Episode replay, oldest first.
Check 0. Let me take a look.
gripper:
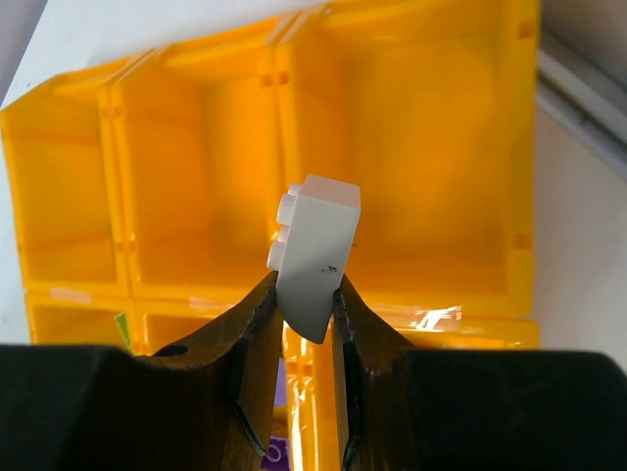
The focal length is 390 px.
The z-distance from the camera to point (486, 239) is 9in.
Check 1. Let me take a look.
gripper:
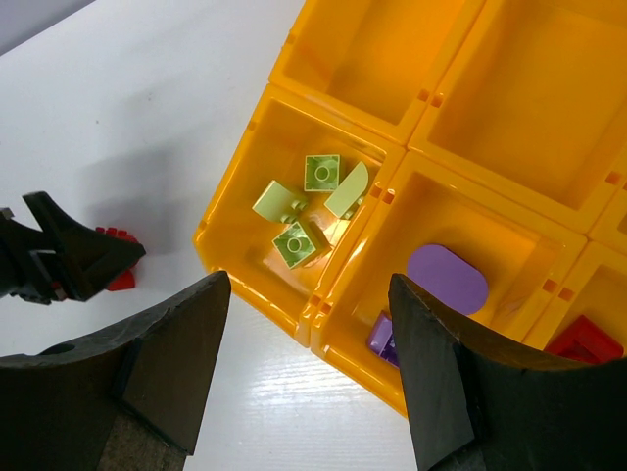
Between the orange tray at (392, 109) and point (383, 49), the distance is 2in.
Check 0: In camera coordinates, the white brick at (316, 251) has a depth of 5in.
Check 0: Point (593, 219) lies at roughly 9in from the camera.
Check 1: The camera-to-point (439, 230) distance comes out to 12in.
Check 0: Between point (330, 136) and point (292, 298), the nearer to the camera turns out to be point (292, 298).
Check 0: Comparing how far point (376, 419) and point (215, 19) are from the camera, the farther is point (215, 19).
